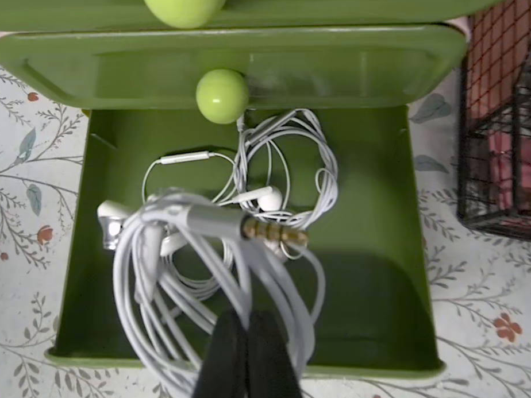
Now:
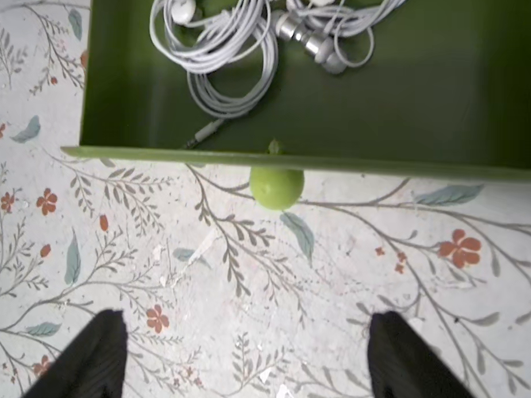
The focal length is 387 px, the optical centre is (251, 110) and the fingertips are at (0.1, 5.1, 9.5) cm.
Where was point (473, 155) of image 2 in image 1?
[385, 353]
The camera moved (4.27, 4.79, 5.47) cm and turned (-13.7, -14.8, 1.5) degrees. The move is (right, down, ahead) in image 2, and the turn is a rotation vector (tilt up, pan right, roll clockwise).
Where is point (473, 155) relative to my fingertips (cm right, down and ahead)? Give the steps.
In image 1: (385, 353)
Lens distortion: small, but non-square pixels can throw off triangulation
Estimated depth ≈ 17.2 cm
Right of the camera = (x - centre x) · depth / focal length = (473 - 251) · 17.2 / 387 = 9.9 cm
Down from the camera = (y - centre y) · depth / focal length = (155 - 110) · 17.2 / 387 = 2.0 cm
From the fingertips = (right, down, depth) - fingertips = (9.9, 2.0, 17.2) - (0.1, 5.1, 9.5) = (9.8, -3.1, 7.7) cm
Is that point where the fingertips would close? no
